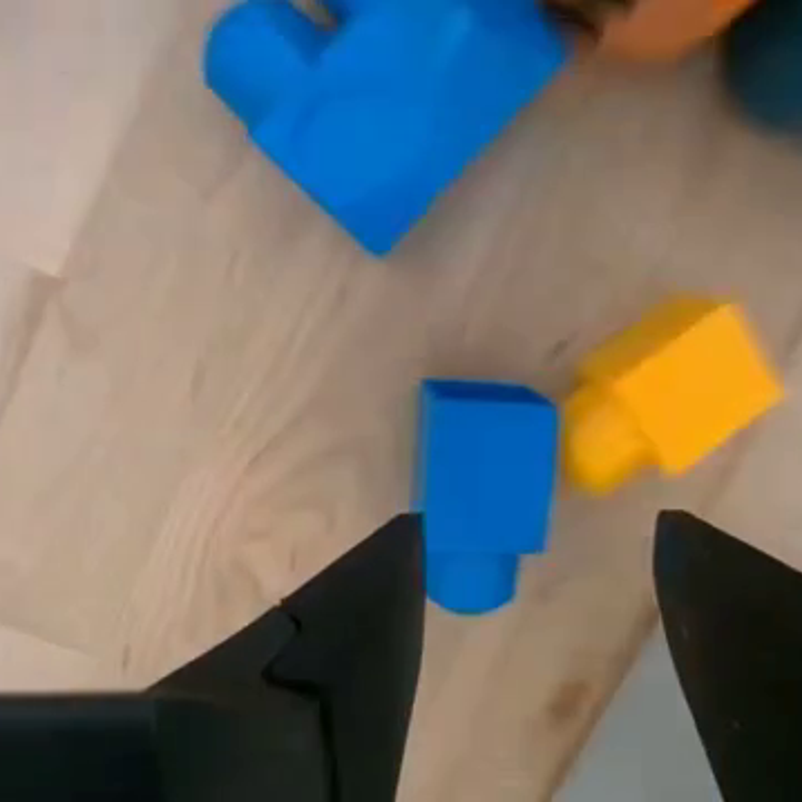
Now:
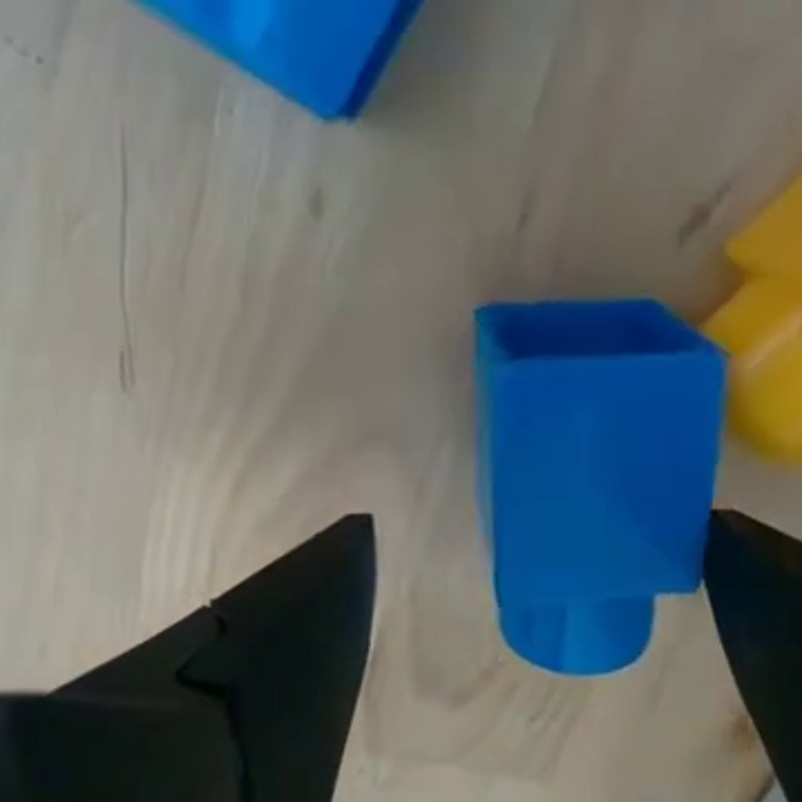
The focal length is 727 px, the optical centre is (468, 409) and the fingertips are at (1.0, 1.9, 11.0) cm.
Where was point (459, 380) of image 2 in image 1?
[405, 421]
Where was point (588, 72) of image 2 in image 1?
[510, 256]
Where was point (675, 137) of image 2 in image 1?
[552, 300]
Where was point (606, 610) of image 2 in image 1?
[485, 561]
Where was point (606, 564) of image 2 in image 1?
[492, 529]
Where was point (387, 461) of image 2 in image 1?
[350, 466]
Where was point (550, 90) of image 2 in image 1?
[489, 262]
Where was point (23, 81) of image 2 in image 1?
[191, 204]
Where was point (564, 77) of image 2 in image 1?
[497, 256]
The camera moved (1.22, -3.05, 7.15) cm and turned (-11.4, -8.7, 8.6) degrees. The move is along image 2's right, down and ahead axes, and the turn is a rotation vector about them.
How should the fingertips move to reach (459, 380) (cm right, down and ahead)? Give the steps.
Same point in image 1: (405, 421)
Lens distortion: small
With the camera's turn undone = (405, 421) rotated by (11.4, 8.7, -8.6) degrees = (507, 276)
Shift in y = 276 - 380 = -104 px
Pixels from centre = 276 - 409 = -133 px
Depth = (focal length * move down - pixels from centre * move ahead) / shift = (727 * (-3.05) - (-133) * 7.15) / (-104) = (-2217.35 - (-950.95)) / (-104) = -1266.4 / (-104) = 12.2 cm
Right of the camera = (x - centre x) * depth / focal length = (459 - 468) * 12.2 / 727 = -0.2 cm
Down from the camera = (y - centre y) * depth / focal length = (380 - 409) * 12.2 / 727 = -0.5 cm
Offset = (right, down, depth) - fingertips = (-0.2, -0.5, 12.2) - (1.0, 1.9, 11.0) = (-1.2, -2.4, 1.2) cm
Would the fingertips close on that exact spot? no
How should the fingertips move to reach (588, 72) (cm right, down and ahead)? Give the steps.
Same point in image 1: (510, 256)
Lens distortion: small, but the shift is too small to rely on once the turn is undone
Depth by eye ~ 10.8 cm
Right of the camera = (x - centre x) * depth / focal length = (588 - 468) * 10.8 / 727 = 1.8 cm
Down from the camera = (y - centre y) * depth / focal length = (72 - 409) * 10.8 / 727 = -5.0 cm
Offset = (right, down, depth) - fingertips = (1.8, -5.0, 10.8) - (1.0, 1.9, 11.0) = (0.8, -6.9, -0.2) cm
Would the fingertips close on that exact spot? no
